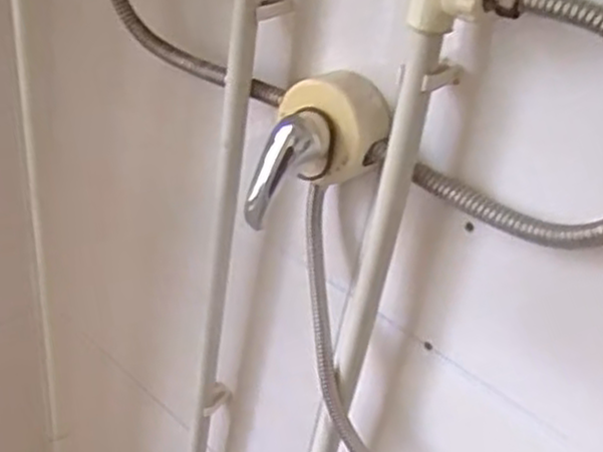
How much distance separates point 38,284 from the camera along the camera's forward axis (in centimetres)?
98.8

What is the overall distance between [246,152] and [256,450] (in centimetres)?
35.4

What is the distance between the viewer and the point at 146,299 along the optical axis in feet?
2.959

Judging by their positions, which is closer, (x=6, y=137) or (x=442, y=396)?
(x=442, y=396)

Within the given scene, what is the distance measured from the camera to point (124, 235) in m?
0.906

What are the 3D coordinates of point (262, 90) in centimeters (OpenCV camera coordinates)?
(-3.3, -10.9, 62.6)

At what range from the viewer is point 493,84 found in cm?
53.6

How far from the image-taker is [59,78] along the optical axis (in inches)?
34.42

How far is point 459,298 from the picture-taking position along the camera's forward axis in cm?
60.4

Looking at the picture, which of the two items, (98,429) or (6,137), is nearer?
(6,137)

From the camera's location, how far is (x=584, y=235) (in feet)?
1.621

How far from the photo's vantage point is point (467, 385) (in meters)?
0.610

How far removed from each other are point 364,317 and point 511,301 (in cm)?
10.7

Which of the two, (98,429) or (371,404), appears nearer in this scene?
(371,404)

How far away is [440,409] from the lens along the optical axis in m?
0.631

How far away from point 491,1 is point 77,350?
28.92 inches

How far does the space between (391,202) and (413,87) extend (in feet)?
0.304

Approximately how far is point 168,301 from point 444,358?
36.3cm

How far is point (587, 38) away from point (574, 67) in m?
0.020

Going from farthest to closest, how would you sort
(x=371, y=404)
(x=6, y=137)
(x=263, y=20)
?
(x=6, y=137) → (x=371, y=404) → (x=263, y=20)

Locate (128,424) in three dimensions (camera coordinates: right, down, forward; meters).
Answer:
(-0.221, 0.252, 0.988)

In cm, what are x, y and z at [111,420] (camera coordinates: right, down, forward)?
(-24.7, 25.1, 100.3)

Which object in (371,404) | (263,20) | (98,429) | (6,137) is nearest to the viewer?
(263,20)
